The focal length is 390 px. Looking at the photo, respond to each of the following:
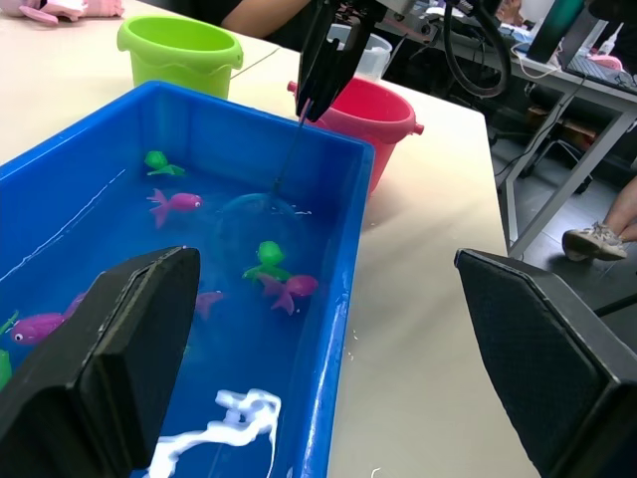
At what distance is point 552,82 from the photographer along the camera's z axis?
1.00 m

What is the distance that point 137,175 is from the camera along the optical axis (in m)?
0.31

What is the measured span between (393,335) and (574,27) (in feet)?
3.71

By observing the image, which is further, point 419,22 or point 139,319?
point 419,22

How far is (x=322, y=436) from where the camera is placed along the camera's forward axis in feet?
0.47

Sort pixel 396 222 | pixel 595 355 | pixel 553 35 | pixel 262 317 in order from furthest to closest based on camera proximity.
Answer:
pixel 553 35 → pixel 396 222 → pixel 262 317 → pixel 595 355

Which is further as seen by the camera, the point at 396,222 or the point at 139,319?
the point at 396,222

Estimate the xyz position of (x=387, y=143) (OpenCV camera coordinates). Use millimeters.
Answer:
(66, -86, 355)

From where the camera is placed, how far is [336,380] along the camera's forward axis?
0.531 feet

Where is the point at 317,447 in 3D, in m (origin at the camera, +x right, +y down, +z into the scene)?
(0.001, 0.074, 0.138)

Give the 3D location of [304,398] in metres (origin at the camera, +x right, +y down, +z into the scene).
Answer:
(-0.004, 0.066, 0.161)

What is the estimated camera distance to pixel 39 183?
0.717 feet

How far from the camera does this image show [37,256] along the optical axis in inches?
8.88

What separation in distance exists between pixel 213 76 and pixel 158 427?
0.38m

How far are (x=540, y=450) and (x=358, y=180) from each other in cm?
22.3

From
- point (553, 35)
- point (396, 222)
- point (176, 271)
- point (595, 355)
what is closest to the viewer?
point (595, 355)

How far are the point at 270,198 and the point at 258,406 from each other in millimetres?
185

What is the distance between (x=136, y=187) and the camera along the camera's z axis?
306 millimetres

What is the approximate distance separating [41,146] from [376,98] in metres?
0.32

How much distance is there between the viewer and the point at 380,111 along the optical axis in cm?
43.3

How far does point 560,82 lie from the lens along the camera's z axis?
3.273 ft

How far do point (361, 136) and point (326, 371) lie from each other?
0.23m

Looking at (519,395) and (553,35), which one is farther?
(553,35)
